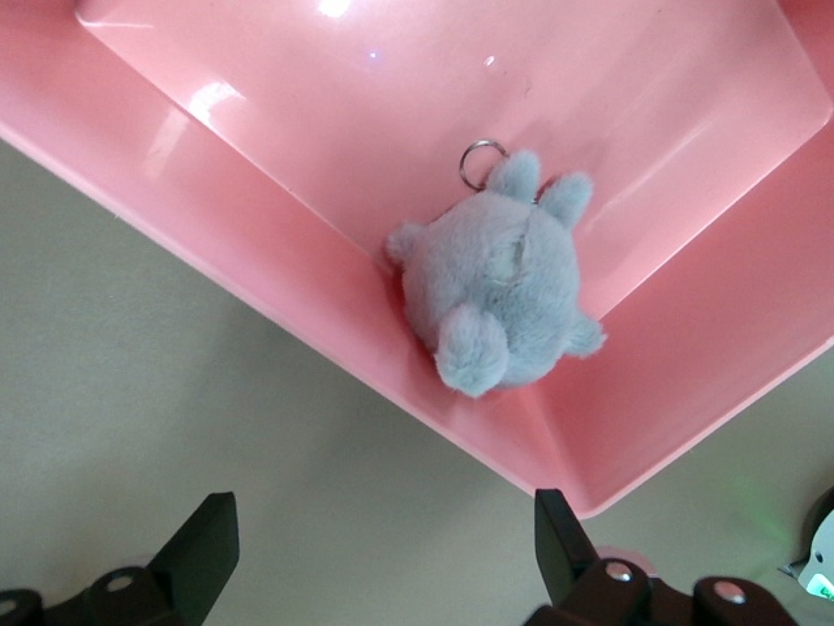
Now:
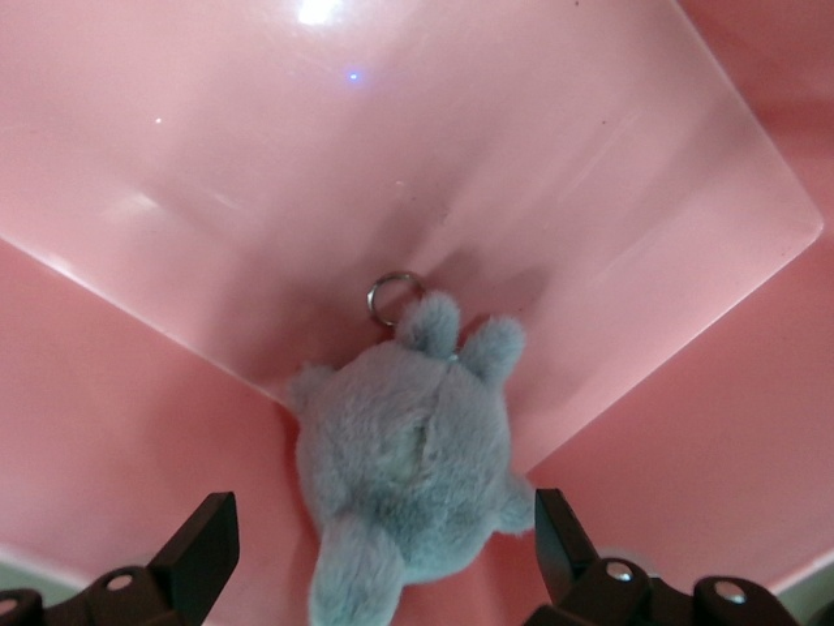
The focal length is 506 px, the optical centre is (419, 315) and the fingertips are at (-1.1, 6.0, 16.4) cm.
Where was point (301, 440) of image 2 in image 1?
[410, 271]
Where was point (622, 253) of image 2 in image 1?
[668, 130]
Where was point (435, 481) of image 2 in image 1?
[531, 280]
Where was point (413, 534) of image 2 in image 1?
[514, 322]
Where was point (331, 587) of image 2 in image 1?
[462, 339]
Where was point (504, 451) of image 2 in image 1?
[576, 280]
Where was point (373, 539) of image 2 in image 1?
[486, 318]
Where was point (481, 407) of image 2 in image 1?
[560, 238]
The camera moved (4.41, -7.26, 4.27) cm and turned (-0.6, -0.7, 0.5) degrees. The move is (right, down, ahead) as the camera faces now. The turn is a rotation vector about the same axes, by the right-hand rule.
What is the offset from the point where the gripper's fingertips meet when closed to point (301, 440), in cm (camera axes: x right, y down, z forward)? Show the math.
Match in image 1: (410, 271)
Lens distortion: small
Corrected for the turn = (410, 271) rotated by (0.6, 0.7, -0.5) degrees = (416, 266)
Shift in y = 266 − 440 = -174 px
Pixels from centre = 266 − 315 = -49 px
Depth = (focal length × move down − pixels from centre × move ahead) / shift = (506 × (-7.26) − (-49) × 4.27) / (-174) = (-3673.56 − (-209.23)) / (-174) = -3464.33 / (-174) = 19.9 cm
Right of the camera = (x − centre x) × depth / focal length = (301 − 419) × 19.9 / 506 = -4.6 cm
Down from the camera = (y − centre y) × depth / focal length = (440 − 315) × 19.9 / 506 = 4.9 cm
Offset = (right, down, depth) − fingertips = (-4.6, 4.9, 19.9) − (-1.1, 6.0, 16.4) = (-3.5, -1.1, 3.5) cm
If I closed now, would that point be between the fingertips? no
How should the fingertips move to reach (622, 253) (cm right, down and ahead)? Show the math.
Match in image 1: (668, 130)
Lens distortion: small
Corrected for the turn = (668, 130) rotated by (0.6, 0.7, -0.5) degrees = (675, 121)
Shift in y = 121 − 253 = -132 px
Pixels from centre = 121 − 315 = -194 px
Depth = (focal length × move down − pixels from centre × move ahead) / shift = (506 × (-7.26) − (-194) × 4.27) / (-132) = (-3673.56 − (-828.38)) / (-132) = -2845.18 / (-132) = 21.6 cm
Right of the camera = (x − centre x) × depth / focal length = (622 − 419) × 21.6 / 506 = 8.7 cm
Down from the camera = (y − centre y) × depth / focal length = (253 − 315) × 21.6 / 506 = -2.6 cm
Offset = (right, down, depth) − fingertips = (8.7, -2.6, 21.6) − (-1.1, 6.0, 16.4) = (9.8, -8.6, 5.2) cm
If I closed now, would that point be between the fingertips? no
